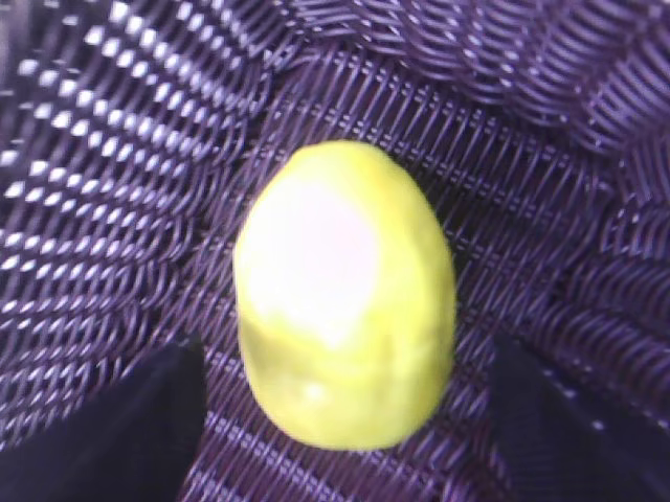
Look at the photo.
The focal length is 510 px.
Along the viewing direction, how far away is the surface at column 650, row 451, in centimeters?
7
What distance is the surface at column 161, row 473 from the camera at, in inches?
4
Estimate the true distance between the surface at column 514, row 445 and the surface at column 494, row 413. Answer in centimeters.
1
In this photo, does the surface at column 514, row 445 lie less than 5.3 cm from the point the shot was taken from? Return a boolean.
False
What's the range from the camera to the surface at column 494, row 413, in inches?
5
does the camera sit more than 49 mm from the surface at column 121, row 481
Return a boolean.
True
